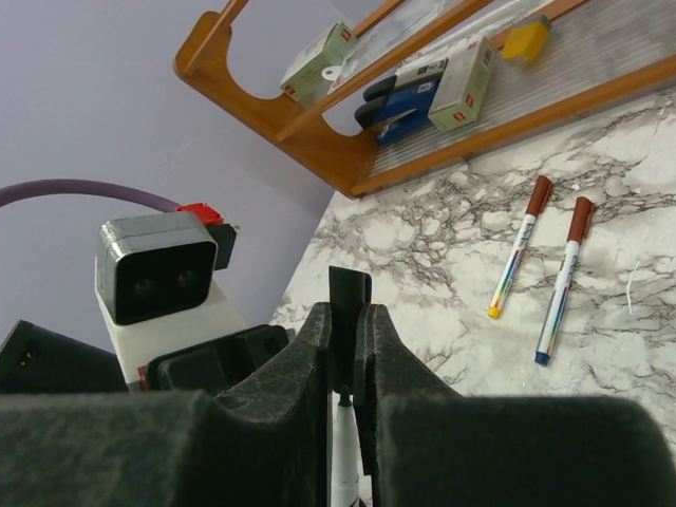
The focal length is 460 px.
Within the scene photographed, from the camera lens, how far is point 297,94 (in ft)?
2.053

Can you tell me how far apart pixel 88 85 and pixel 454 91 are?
49.3 centimetres

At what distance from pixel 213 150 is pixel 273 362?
686 millimetres

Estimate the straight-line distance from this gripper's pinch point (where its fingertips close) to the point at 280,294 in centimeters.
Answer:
64.9

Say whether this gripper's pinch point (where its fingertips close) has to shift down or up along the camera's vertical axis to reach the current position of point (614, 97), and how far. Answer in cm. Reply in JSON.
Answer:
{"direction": "up", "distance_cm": 15.5}

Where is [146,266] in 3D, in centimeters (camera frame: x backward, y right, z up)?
(-18.6, -7.5, -0.5)

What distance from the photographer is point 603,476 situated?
2.9cm

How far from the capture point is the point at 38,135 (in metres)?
0.624

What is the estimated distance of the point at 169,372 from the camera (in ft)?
0.594

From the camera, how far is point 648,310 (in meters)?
0.289

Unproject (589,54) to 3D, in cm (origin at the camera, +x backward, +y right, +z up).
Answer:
(-44.6, 25.7, 20.3)

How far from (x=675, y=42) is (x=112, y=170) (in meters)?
0.677

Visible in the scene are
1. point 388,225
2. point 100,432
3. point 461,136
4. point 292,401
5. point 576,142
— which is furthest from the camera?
point 388,225

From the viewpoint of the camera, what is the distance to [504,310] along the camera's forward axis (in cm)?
38.4

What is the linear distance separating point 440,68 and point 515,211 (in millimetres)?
267

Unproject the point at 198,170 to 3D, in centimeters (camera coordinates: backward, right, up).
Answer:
(-72.3, -21.4, 12.8)

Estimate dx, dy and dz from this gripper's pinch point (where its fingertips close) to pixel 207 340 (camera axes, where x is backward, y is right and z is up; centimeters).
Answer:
(-6.0, -6.3, -2.0)

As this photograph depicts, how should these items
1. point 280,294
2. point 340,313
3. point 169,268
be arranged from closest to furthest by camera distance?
point 340,313, point 169,268, point 280,294

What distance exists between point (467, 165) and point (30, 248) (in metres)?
0.570

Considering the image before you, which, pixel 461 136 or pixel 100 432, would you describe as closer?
pixel 100 432

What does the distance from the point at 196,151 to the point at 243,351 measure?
582 millimetres

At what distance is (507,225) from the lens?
43.0 cm

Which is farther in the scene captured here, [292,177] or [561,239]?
[292,177]

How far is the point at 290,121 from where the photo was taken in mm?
606

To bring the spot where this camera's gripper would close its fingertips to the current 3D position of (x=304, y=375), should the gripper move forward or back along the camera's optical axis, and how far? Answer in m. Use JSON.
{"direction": "back", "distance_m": 0.062}

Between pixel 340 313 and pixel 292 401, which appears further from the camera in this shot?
pixel 340 313

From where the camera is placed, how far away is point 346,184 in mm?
681
